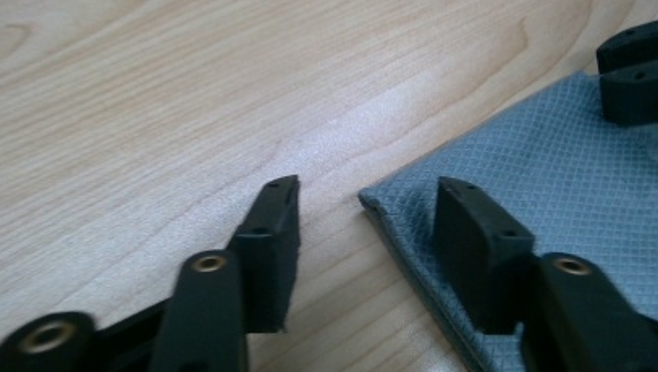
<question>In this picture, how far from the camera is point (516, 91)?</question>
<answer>approx. 145 millimetres</answer>
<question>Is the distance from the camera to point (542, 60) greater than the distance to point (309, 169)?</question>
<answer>yes</answer>
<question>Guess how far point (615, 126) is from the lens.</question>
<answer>approx. 138 millimetres</answer>
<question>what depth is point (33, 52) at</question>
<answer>approx. 128 millimetres</answer>
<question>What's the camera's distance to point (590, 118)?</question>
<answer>approx. 138 millimetres</answer>
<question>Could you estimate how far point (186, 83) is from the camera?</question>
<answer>approx. 129 millimetres</answer>
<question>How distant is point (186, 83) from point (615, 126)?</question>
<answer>approx. 168 millimetres</answer>
